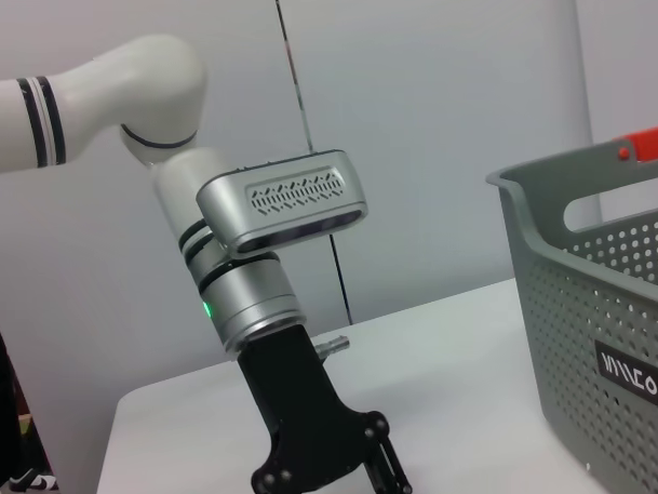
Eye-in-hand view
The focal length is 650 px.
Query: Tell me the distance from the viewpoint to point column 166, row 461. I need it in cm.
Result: 57.8 cm.
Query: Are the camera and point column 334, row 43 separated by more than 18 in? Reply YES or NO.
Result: YES.
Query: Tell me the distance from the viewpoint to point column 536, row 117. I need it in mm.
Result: 821 mm.
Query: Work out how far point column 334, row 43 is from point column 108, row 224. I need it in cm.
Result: 33.3 cm.
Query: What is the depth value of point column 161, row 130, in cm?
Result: 48.2 cm.
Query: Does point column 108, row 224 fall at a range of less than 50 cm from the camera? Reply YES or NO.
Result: NO.
